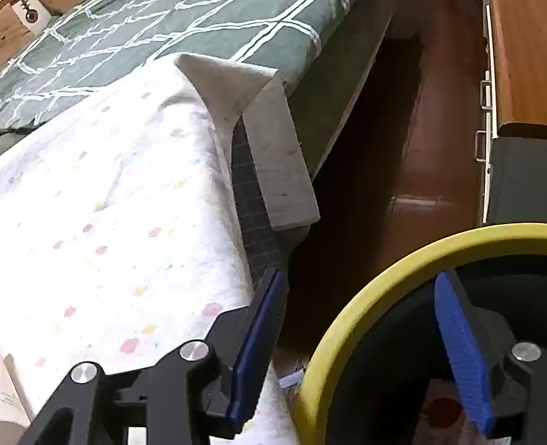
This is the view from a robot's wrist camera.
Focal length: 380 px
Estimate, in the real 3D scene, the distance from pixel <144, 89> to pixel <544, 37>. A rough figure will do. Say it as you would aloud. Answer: sixty-six centimetres
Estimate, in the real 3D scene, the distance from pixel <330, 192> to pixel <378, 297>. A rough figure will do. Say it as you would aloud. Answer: one hundred sixteen centimetres
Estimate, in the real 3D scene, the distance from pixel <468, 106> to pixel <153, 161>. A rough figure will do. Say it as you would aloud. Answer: one hundred fifty-two centimetres
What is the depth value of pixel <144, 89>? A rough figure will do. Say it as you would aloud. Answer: thirty centimetres
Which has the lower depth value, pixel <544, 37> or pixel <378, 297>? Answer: pixel <378, 297>
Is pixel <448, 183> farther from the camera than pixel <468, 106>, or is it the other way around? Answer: pixel <468, 106>
